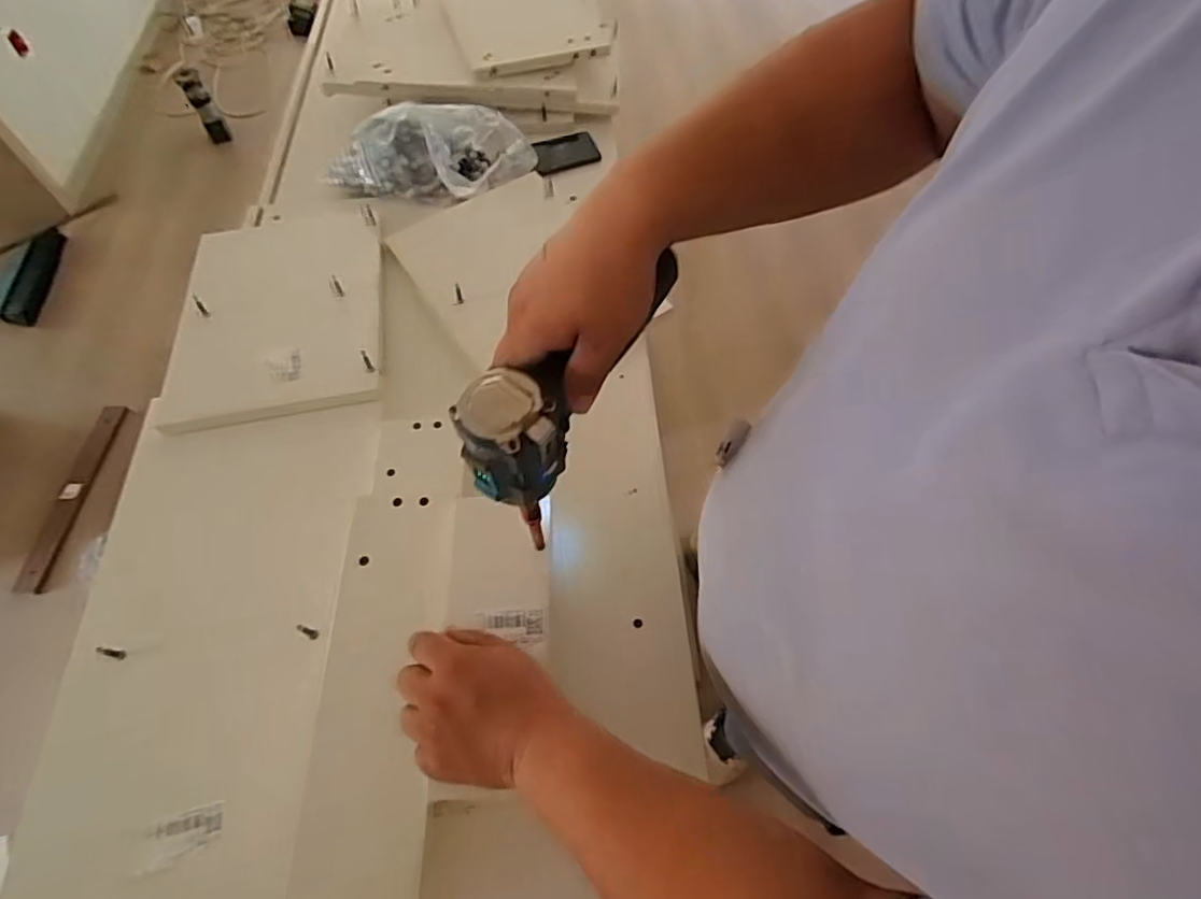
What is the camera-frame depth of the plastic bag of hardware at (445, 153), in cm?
91.3
